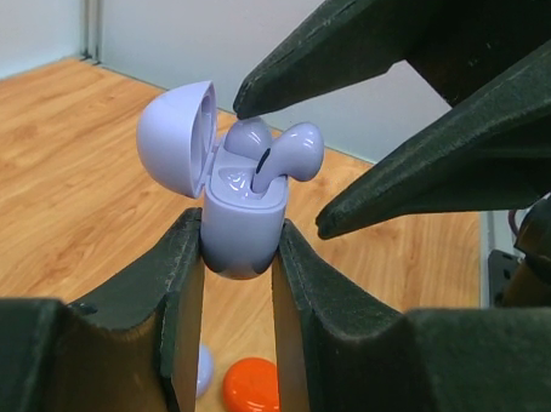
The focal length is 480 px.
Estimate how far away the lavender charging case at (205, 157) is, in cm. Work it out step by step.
Actual span ≈ 4.8 cm
Edges: (165, 93), (271, 260)
Span in the image = sqrt((271 - 165)^2 + (260 - 93)^2) = 198 px
Depth = focal length * actual span / span in the image = 480 * 4.8 / 198 = 11.6 cm
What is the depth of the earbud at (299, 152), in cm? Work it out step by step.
Actual span ≈ 1.7 cm
Edges: (259, 163), (323, 146)
Span in the image = sqrt((323 - 259)^2 + (163 - 146)^2) = 66 px
Depth = focal length * actual span / span in the image = 480 * 1.7 / 66 = 12.4 cm
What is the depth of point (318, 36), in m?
0.117
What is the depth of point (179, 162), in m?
0.107
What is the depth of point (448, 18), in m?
0.152
